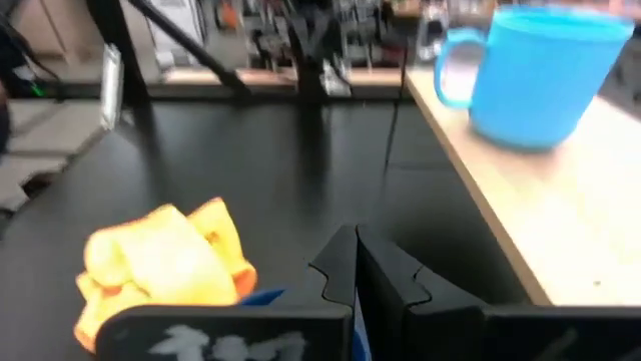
- In this picture, the mug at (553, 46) is left of the gripper or right? Answer in JSON.
- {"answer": "right"}
- If the end effector travels 3 in straight along where it's pointed, does it stop short of the mug? Answer in JSON.
- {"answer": true}
